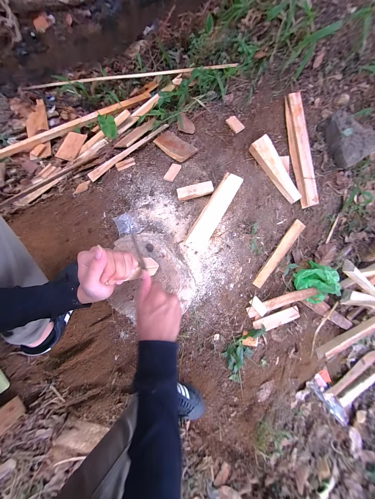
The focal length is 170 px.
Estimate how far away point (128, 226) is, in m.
0.510
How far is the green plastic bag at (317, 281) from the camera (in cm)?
65.5
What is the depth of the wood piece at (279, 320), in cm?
65.4
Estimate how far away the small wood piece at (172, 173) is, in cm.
59.5
